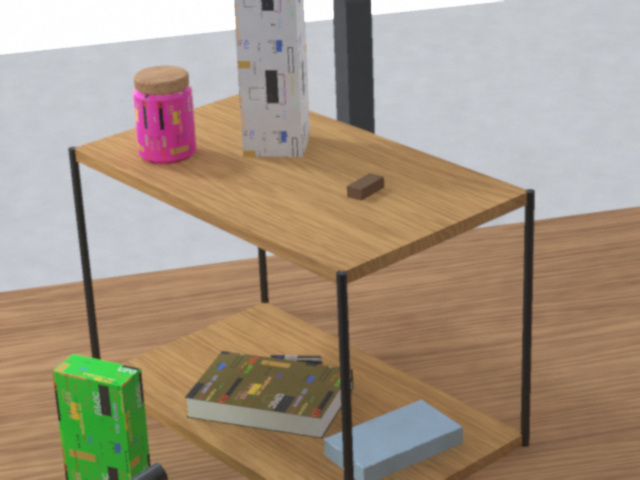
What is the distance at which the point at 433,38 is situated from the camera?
5.911 meters

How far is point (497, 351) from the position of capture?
6.719 feet

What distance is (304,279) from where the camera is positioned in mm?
2257

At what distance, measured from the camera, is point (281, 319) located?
6.949ft

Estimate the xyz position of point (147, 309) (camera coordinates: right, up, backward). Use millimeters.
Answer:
(-240, -97, -2192)

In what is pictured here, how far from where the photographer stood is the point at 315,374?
192.6cm

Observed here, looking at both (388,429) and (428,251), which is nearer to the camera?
(388,429)

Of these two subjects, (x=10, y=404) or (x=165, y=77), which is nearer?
(x=165, y=77)

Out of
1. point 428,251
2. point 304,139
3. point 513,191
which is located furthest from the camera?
point 428,251

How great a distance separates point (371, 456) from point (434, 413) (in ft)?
0.379

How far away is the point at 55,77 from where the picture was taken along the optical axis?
18.612ft

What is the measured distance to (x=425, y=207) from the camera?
5.510ft

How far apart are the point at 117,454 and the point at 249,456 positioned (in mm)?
174

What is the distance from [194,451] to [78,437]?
178 mm

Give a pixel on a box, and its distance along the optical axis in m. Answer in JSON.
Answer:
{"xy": [396, 440], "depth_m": 1.794}

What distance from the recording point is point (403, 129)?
16.667 ft

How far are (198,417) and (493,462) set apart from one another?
357 millimetres

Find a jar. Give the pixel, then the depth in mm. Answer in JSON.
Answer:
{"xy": [164, 115], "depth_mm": 1784}

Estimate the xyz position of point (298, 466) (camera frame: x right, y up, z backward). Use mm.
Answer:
(-24, -258, -1796)
